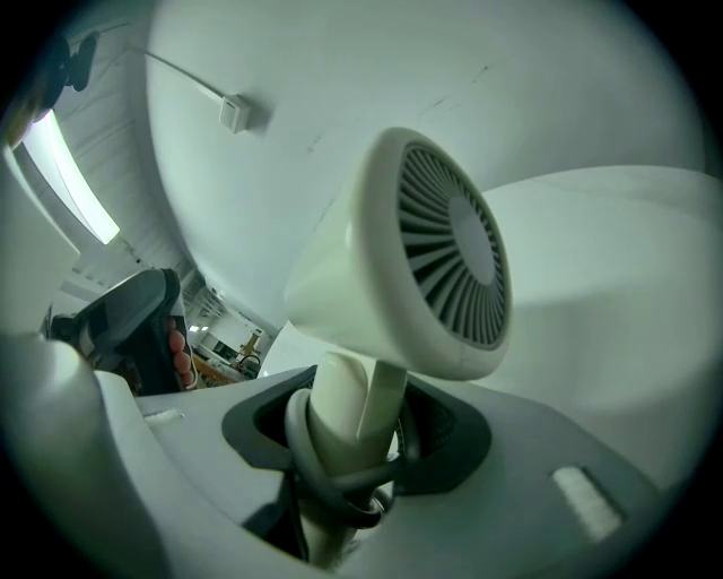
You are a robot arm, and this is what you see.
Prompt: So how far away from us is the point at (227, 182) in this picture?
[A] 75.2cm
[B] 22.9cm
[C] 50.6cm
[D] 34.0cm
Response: C

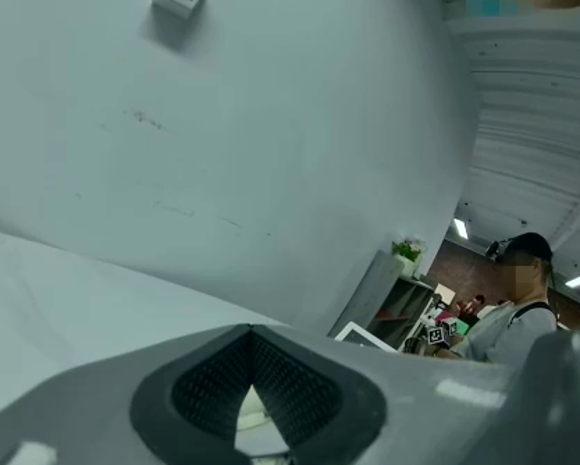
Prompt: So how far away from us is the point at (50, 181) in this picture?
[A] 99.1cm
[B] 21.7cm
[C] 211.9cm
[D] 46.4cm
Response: B

